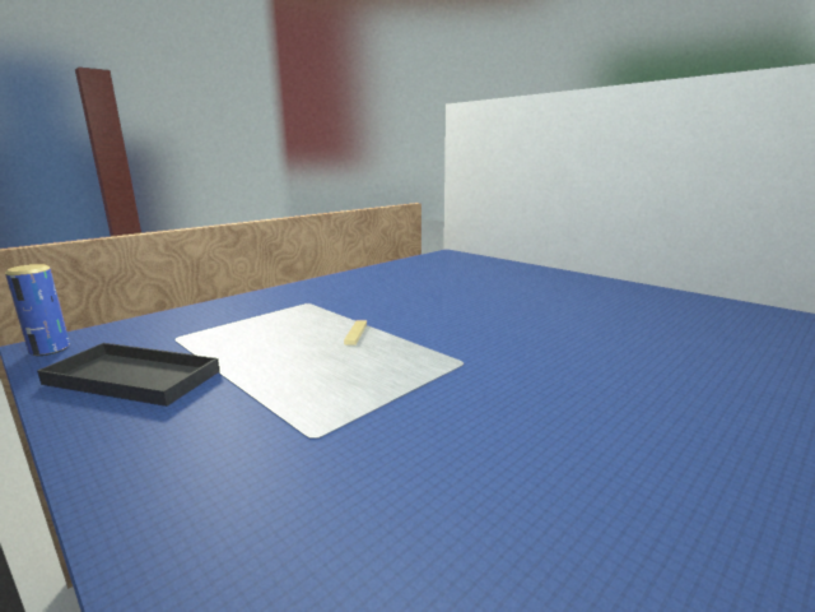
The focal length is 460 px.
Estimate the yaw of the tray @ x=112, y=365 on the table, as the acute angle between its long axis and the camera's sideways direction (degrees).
17
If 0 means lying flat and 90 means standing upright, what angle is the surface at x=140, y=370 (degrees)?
0
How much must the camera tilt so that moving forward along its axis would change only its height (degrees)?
72
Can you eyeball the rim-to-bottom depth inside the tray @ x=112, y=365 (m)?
0.019
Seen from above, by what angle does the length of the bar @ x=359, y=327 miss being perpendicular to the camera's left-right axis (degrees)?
7
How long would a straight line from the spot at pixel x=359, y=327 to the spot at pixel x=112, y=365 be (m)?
0.367
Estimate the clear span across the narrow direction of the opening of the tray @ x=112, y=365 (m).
0.094
